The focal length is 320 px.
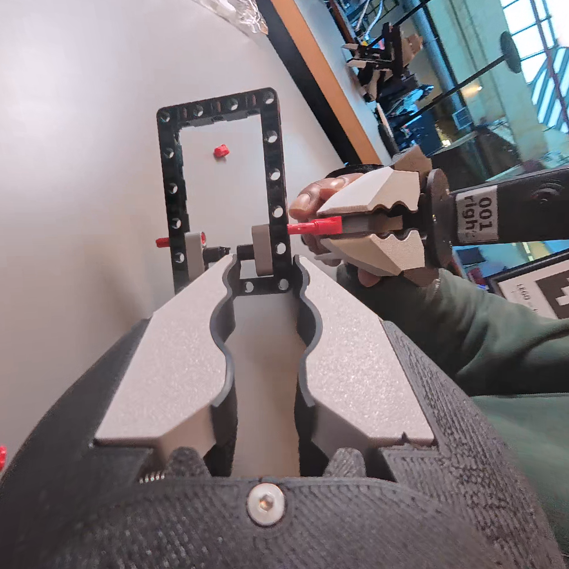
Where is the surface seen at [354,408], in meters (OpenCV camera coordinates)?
(0.015, 0.027, 0.070)

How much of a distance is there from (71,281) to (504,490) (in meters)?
0.152

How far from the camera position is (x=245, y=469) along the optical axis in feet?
0.542

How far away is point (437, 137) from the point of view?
4.823m

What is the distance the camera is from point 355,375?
7.8 cm

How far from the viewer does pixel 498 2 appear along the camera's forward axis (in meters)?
4.387

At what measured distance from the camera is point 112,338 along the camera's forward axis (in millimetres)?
134

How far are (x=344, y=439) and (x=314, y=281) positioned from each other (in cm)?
5.8

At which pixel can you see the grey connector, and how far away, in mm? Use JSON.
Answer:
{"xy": [261, 250], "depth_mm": 140}

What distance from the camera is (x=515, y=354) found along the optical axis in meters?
0.361

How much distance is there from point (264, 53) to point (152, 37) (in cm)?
31.7

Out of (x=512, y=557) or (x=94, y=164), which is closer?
(x=512, y=557)

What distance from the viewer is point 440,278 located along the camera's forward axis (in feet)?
1.261

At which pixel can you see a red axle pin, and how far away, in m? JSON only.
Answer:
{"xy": [316, 226], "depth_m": 0.150}

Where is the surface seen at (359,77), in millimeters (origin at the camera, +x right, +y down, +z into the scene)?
(230, -641, 1003)

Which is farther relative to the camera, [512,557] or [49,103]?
[49,103]

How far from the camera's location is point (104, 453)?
0.193 ft

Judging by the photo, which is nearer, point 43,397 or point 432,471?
point 432,471

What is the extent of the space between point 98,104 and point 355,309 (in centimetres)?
19.0

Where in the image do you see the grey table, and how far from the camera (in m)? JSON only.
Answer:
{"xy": [26, 83], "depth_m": 0.147}
